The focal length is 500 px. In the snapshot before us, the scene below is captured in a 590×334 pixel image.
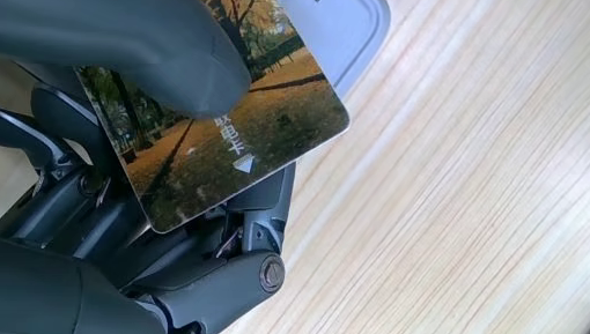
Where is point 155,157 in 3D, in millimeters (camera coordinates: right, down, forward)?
(-36, -2, 125)

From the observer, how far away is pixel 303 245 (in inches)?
8.50

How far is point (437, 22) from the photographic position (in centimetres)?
21.0

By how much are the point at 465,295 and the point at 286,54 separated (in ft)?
0.590

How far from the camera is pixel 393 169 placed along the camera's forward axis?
0.729 ft

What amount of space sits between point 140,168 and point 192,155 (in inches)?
0.54

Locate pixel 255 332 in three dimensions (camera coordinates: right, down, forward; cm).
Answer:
(-1.8, 7.2, 21.8)

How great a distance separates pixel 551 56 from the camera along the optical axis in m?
0.236

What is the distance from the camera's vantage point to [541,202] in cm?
26.0

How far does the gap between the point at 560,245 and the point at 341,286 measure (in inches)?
4.86

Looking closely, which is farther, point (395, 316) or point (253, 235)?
point (395, 316)

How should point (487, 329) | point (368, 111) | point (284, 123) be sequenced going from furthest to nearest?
point (487, 329)
point (368, 111)
point (284, 123)

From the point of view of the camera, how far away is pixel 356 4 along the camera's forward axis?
0.159 meters

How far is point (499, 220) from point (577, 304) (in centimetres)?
8.5

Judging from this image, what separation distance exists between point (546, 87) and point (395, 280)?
0.112m

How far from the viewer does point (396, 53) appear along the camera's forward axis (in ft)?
0.679

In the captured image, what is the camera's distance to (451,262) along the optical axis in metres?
0.249

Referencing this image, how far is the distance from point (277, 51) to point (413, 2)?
0.315 feet

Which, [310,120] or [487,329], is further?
[487,329]

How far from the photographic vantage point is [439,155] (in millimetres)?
229

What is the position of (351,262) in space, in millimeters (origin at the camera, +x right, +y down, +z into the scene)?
(24, 43, 227)

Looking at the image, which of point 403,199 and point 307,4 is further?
point 403,199

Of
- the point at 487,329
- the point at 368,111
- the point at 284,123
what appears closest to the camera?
the point at 284,123
